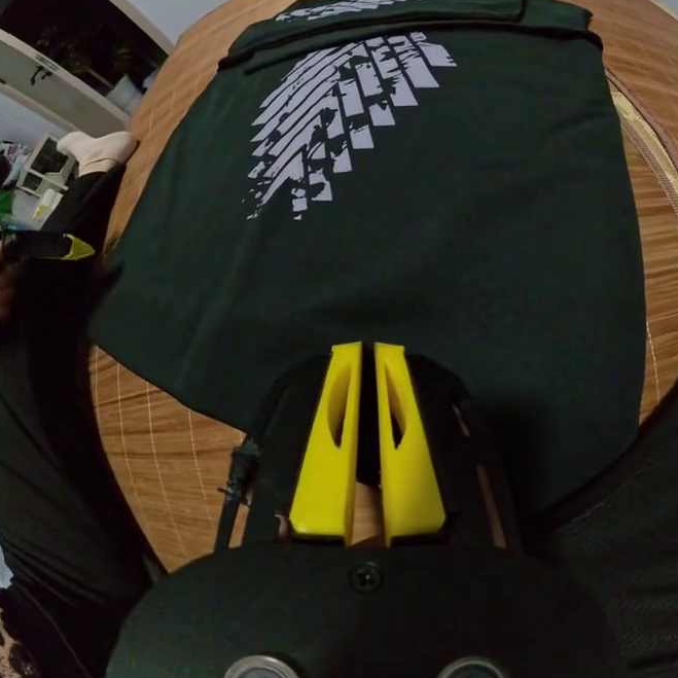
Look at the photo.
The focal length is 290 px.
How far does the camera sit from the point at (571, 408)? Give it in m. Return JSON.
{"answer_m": 0.146}
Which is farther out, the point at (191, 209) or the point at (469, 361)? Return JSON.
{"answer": "point at (191, 209)"}
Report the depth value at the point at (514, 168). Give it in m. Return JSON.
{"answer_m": 0.185}
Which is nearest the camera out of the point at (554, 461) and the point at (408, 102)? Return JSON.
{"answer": "point at (554, 461)"}
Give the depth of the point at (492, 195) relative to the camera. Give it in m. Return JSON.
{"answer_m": 0.190}
